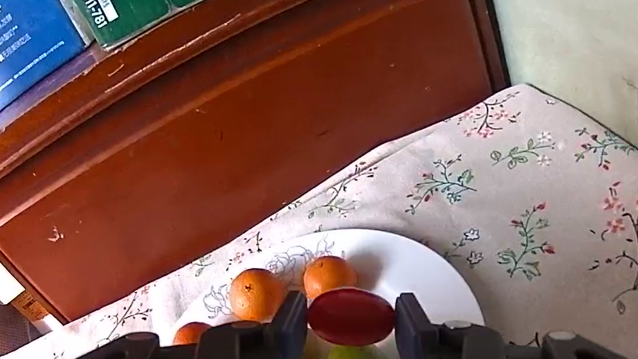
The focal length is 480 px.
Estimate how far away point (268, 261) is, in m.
0.311
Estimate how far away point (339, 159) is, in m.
0.368
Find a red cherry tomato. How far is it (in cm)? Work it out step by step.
Pixel: (342, 316)
Edge pixels: (350, 345), (352, 288)
Apparent size = sqrt((352 - 350)^2 + (345 - 288)^2) = 57 px
Real size ≈ 1.7 cm
Distance = focal length * real size / apparent size = 480 * 1.7 / 57 = 14.3 cm
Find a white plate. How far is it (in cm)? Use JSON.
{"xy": [392, 264], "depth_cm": 27.0}
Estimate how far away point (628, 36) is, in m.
0.220
